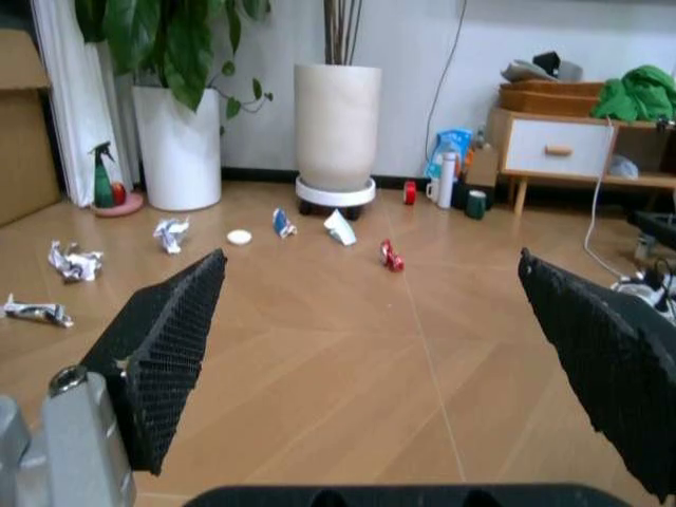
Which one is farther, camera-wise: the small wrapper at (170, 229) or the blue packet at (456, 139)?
blue packet
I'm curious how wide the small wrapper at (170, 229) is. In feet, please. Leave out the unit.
0.3
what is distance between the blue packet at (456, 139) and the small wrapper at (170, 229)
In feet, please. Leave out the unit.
4.8
